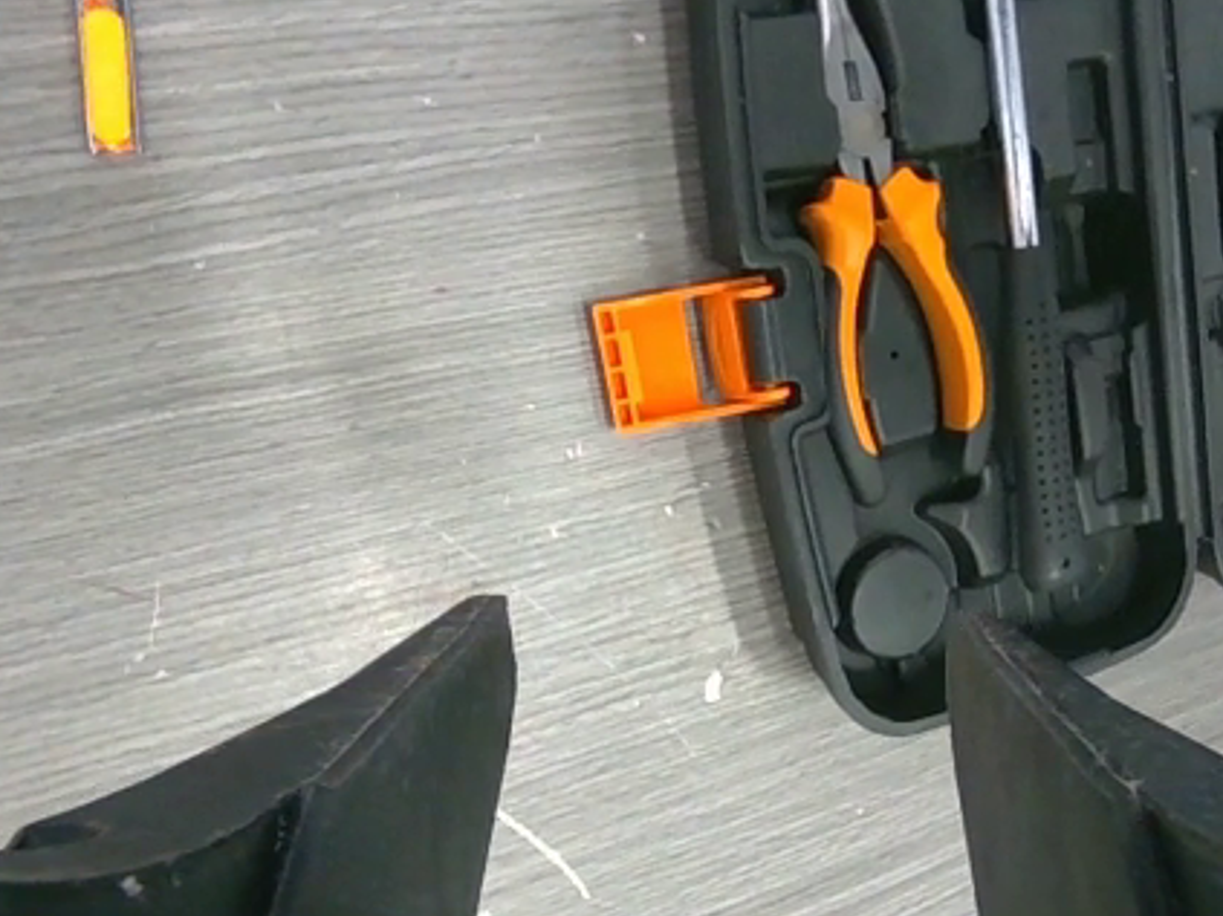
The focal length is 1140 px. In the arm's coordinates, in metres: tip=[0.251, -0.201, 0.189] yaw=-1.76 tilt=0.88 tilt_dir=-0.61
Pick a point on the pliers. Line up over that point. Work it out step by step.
Pliers: at (932, 284)
Where the gripper would land: (448, 497)
Offset right in the picture ≈ 0.133 m
Offset up in the picture ≈ 0.060 m
Picture right, in the arm's axes = (cos(yaw), sin(yaw)) = (cos(-1.76), sin(-1.76)) = (-0.188, -0.982)
Picture up, in the arm's axes = (-sin(yaw), cos(yaw)) = (0.982, -0.188)
Move = offset right × picture right + offset up × picture up = 0.133 × (-0.188, -0.982) + 0.060 × (0.982, -0.188) = (0.034, -0.142) m
Goal = tip + move = (0.251, -0.201) + (0.034, -0.142) = (0.285, -0.343) m
Length of the move = √(0.034² + (-0.142)²) = 0.146 m
Lined up before moving (within 0.02 m)? 0.146 ≥ 0.02, so no
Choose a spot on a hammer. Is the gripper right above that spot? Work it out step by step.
Hammer: at (1013, 59)
Where the gripper would land: (448, 497)
Offset right in the picture ≈ 0.153 m
Offset up in the picture ≈ 0.125 m
Picture right, in the arm's axes = (cos(yaw), sin(yaw)) = (cos(-1.76), sin(-1.76)) = (-0.188, -0.982)
Picture up, in the arm's axes = (-sin(yaw), cos(yaw)) = (0.982, -0.188)
Move = offset right × picture right + offset up × picture up = 0.153 × (-0.188, -0.982) + 0.125 × (0.982, -0.188) = (0.094, -0.174) m
Goal = tip + move = (0.251, -0.201) + (0.094, -0.174) = (0.345, -0.375) m
Length of the move = √(0.094² + (-0.174)²) = 0.198 m
Lined up (within 0.02 m)? 0.198 ≥ 0.02, so no
